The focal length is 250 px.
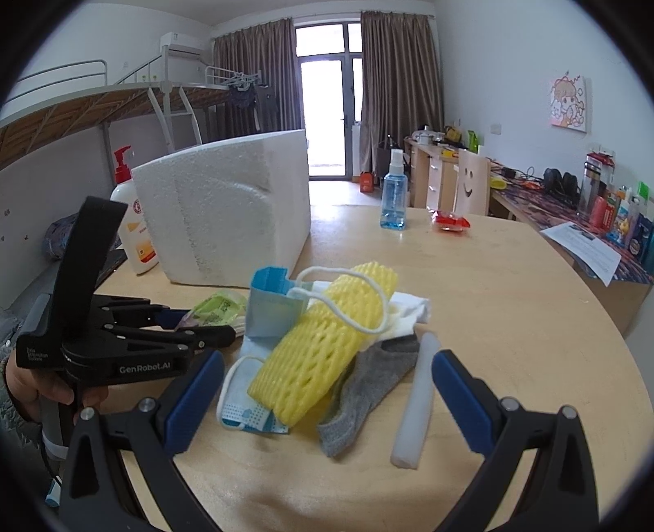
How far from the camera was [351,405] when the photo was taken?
13.3 centimetres

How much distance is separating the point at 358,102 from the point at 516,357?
3.759m

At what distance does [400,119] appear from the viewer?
2.764 meters

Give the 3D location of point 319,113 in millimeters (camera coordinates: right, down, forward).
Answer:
(-122, -2418, 3085)

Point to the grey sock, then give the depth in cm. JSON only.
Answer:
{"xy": [364, 393], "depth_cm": 15.0}

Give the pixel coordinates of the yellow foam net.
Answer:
(327, 340)

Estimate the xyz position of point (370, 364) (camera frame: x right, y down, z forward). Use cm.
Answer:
(2.9, 5.6, 15.8)

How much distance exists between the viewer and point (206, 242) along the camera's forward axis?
0.792 ft

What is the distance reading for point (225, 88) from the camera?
1940 millimetres

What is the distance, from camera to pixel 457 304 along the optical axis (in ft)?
0.785

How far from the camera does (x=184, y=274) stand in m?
0.275

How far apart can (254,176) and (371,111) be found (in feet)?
11.295

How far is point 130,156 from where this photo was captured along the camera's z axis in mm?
1826

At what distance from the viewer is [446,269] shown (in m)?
0.293

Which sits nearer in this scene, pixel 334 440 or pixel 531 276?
pixel 334 440

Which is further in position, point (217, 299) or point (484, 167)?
point (484, 167)

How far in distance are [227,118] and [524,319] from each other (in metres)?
4.218

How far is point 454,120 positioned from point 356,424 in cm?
323.2

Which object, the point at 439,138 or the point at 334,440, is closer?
the point at 334,440
